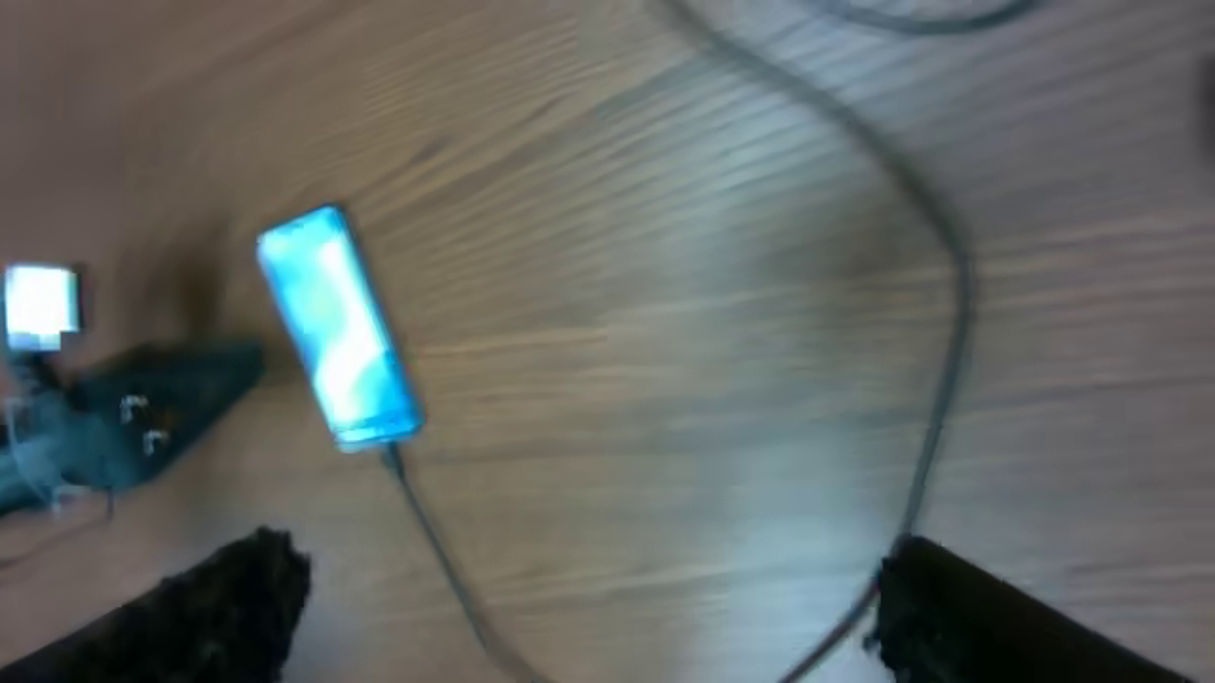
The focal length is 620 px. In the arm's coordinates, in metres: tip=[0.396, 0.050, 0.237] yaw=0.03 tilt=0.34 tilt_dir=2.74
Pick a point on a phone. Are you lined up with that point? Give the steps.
Phone: pixel (338, 355)
Where the gripper would land: (748, 280)
Offset right in the image ≈ -0.266 m
Offset up in the image ≈ -0.070 m
Image right, in the arm's axes = (cos(yaw), sin(yaw)) = (cos(0.03), sin(0.03)) = (1.000, 0.030)
Image up, in the arm's axes = (-sin(yaw), cos(yaw)) = (-0.030, 1.000)
Move = offset right × image right + offset up × image up = -0.266 × (1.000, 0.030) + (-0.070) × (-0.030, 1.000) = (-0.264, -0.078) m
Goal = tip + move = (0.396, 0.050) + (-0.264, -0.078) = (0.132, -0.028) m
Distance to move = √((-0.264)² + (-0.078)²) = 0.275 m
Lined up (within 0.02 m)? 0.275 ≥ 0.02, so no
